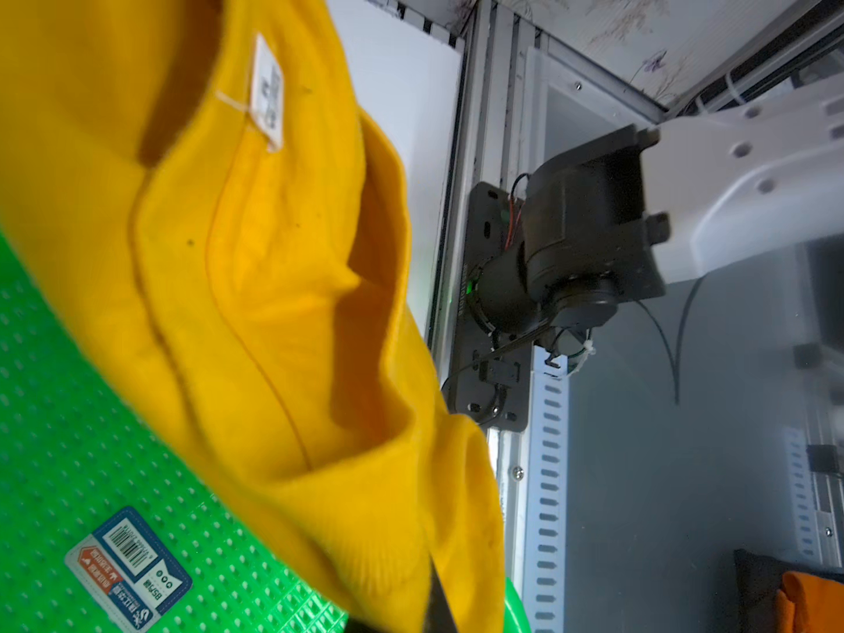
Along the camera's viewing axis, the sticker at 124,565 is 20.3 cm out.
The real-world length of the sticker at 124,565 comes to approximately 5.5 cm.
